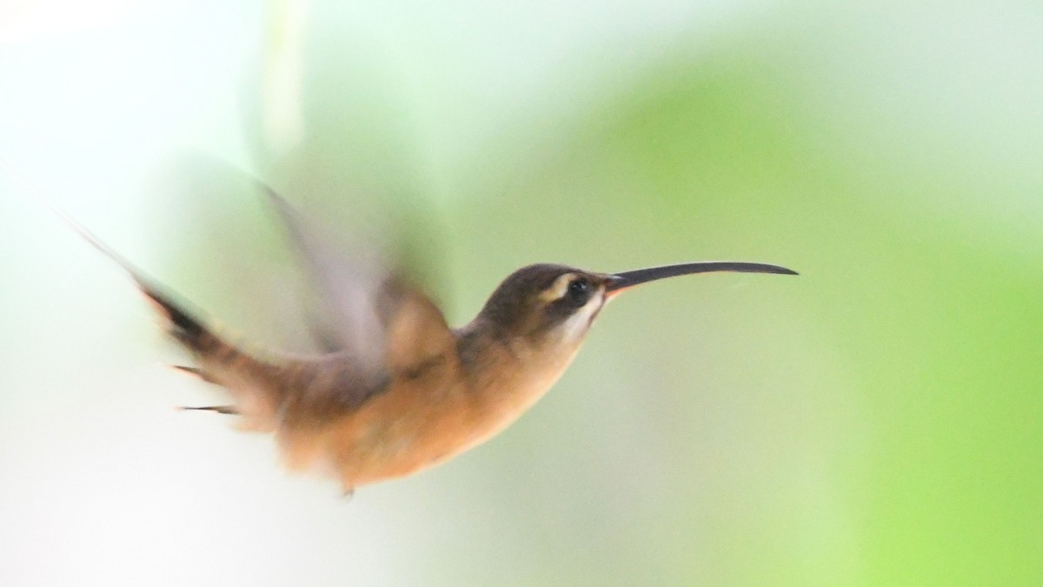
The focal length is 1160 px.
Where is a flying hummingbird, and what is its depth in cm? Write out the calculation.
Position in the image: (396, 357)
Endpoints: (177, 368), (793, 274)
Size in the image = √((793 − 177)² + (368 − 274)²) = 623 px
True size ≈ 12.2 cm
Depth = focal length × true size / size in the image = 1160 × 12.2 / 623 = 22.7 cm
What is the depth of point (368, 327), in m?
0.212
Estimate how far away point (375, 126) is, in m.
0.194
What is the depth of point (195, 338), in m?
0.223
